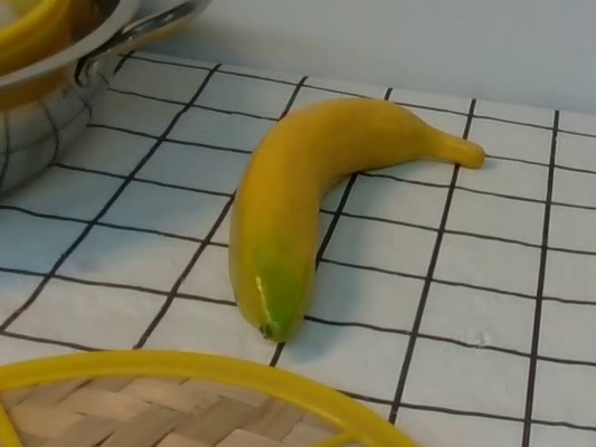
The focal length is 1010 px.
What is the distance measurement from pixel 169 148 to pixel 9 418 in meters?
0.223

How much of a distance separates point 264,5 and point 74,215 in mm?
194

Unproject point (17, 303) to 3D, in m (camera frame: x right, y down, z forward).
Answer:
(-0.110, 0.032, 0.433)

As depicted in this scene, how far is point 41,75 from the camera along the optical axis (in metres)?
0.428

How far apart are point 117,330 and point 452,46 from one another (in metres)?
0.281

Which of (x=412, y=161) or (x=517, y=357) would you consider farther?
(x=412, y=161)

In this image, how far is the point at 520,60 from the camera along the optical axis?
0.590 meters

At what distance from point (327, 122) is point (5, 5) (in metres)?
0.146

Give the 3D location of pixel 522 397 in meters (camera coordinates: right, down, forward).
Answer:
(0.086, 0.068, 0.384)

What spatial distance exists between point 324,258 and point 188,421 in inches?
5.47

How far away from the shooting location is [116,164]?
0.531 meters

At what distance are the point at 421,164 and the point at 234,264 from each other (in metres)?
0.154

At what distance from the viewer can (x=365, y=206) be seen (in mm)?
502

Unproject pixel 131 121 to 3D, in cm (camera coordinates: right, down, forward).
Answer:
(-8.7, -5.4, 57.2)

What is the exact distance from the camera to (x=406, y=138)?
1.734 feet

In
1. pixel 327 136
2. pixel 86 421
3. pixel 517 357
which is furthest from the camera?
pixel 327 136

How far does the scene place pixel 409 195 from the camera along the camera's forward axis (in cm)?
51.4

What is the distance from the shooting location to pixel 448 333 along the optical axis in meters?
0.419

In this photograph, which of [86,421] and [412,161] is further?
[412,161]

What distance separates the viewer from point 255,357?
0.404 meters

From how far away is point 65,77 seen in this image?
0.452 metres

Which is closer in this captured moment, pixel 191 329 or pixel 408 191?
pixel 191 329

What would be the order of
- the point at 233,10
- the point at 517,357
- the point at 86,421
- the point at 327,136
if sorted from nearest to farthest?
the point at 86,421, the point at 517,357, the point at 327,136, the point at 233,10
